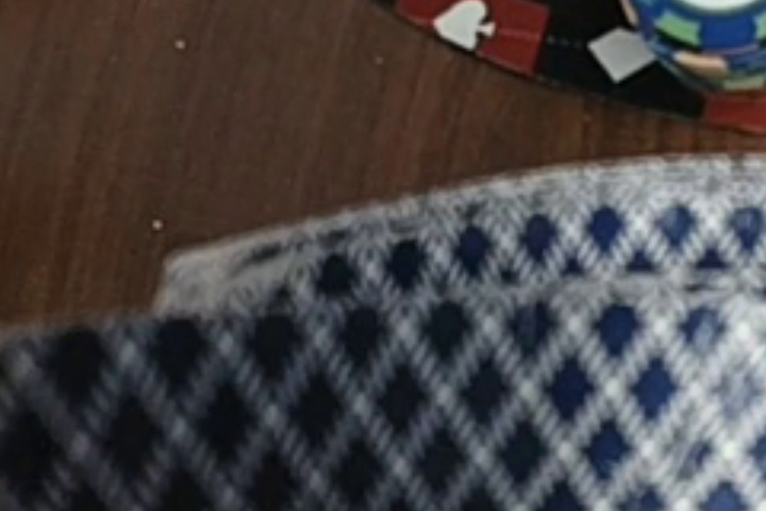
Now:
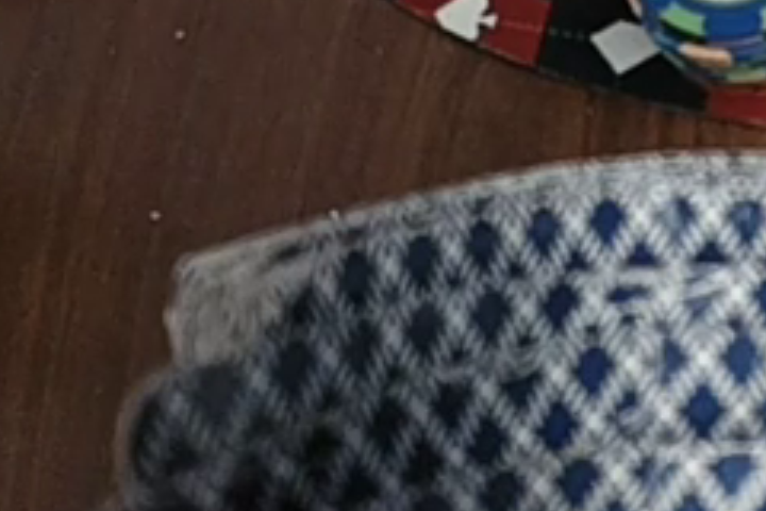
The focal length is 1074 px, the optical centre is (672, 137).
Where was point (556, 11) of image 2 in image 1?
[554, 19]
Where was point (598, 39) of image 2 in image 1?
[595, 47]
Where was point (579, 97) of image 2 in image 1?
[577, 104]
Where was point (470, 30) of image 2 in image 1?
[468, 38]
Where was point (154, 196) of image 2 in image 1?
[156, 205]
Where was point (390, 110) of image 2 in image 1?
[390, 118]
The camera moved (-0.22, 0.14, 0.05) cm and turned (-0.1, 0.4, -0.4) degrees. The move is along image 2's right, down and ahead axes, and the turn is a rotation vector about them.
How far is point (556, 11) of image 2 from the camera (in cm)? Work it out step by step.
Same point in image 1: (554, 19)
Lens distortion: small
Without the rotation = (554, 19) rotated by (0.1, -0.4, 0.4) degrees = (547, 16)
Shift in x = 547 − 556 = -9 px, too small to triangulate
Depth by eye ≈ 24.9 cm
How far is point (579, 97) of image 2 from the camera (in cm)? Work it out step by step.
Same point in image 1: (577, 104)
Lens distortion: small
Without the rotation = (577, 104) rotated by (0.1, -0.4, 0.4) degrees = (570, 101)
Shift in x = 570 − 579 = -9 px, too small to triangulate
Depth by eye ≈ 24.6 cm
